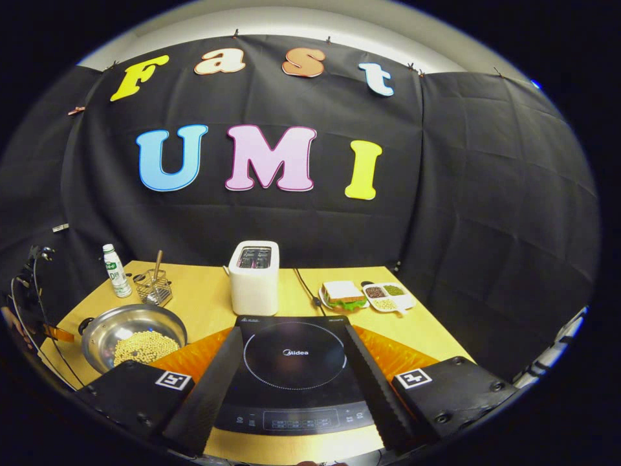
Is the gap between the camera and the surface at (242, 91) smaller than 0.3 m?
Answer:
nope
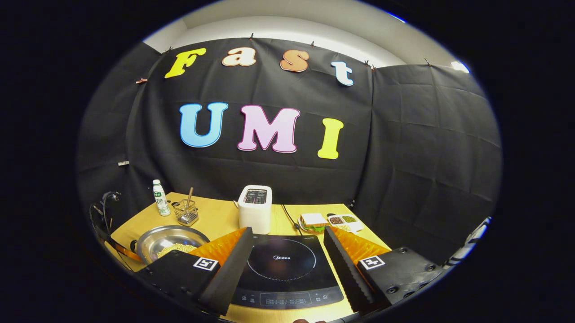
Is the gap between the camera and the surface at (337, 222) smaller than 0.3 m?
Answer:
nope
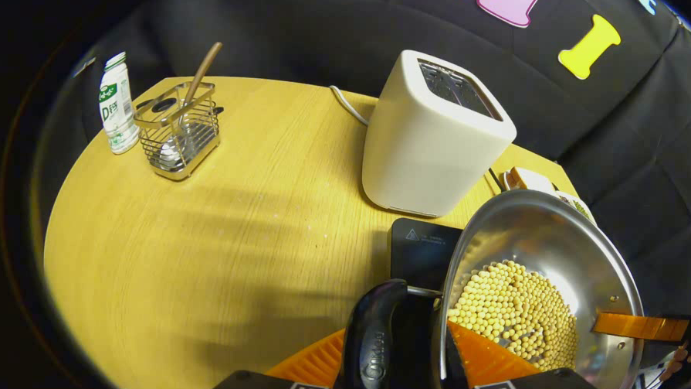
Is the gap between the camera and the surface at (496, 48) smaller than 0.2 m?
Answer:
nope
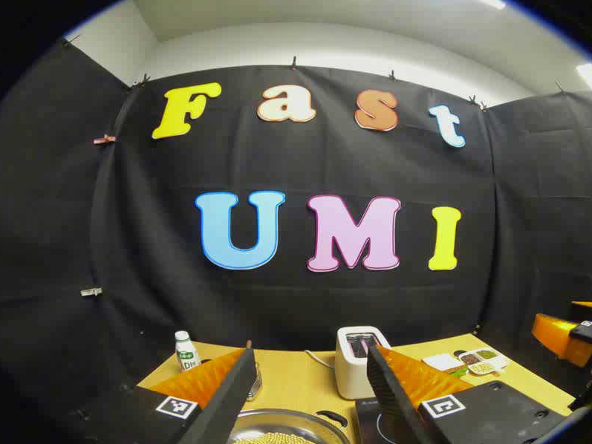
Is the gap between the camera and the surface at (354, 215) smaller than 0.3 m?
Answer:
nope
